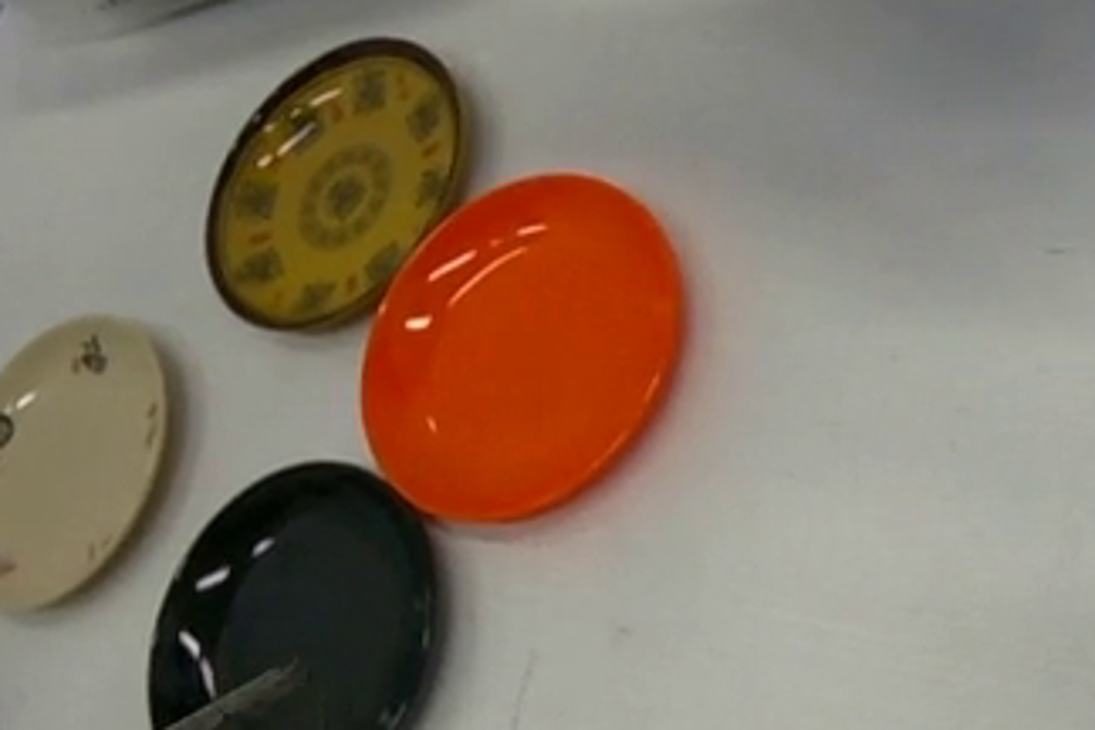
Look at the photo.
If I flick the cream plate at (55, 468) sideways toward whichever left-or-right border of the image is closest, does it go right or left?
left
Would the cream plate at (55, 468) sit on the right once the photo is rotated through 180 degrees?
yes
